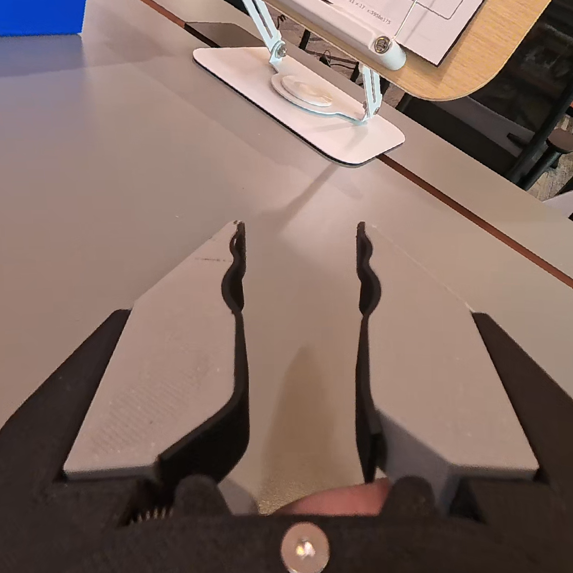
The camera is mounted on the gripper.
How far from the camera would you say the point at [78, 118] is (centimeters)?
29.5 centimetres
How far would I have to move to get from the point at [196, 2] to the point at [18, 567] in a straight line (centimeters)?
68.2 centimetres
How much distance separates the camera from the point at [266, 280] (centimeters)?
25.2 centimetres
